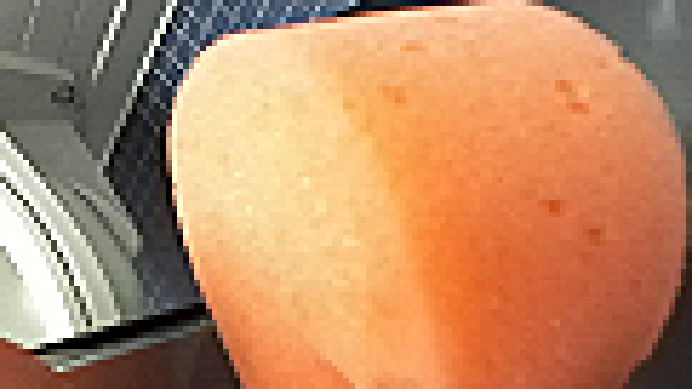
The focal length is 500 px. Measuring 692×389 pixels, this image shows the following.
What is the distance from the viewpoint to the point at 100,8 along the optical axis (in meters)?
0.970

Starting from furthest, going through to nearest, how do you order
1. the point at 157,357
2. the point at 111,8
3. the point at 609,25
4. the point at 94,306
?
the point at 111,8, the point at 94,306, the point at 609,25, the point at 157,357

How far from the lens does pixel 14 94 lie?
93.4 centimetres

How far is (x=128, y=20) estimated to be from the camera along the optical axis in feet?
3.349

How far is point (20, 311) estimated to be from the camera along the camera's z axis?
0.858 m

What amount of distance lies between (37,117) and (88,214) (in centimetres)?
39.7

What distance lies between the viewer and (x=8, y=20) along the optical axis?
868 mm

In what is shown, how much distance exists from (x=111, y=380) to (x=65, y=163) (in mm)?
939

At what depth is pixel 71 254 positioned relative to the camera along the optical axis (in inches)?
26.00

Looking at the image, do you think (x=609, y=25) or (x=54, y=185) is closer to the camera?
(x=609, y=25)

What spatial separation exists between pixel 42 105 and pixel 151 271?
435mm

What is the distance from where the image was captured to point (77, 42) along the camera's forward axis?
0.983 metres

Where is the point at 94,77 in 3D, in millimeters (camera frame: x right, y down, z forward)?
(-537, -251, 1053)

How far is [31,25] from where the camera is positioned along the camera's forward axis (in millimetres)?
902

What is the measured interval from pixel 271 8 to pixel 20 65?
48.4 centimetres

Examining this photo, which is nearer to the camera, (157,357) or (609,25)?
(157,357)

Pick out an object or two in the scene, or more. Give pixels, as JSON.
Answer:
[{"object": "orange sponge", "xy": [431, 208]}]

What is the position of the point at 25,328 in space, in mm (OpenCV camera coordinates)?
(-547, 230, 850)
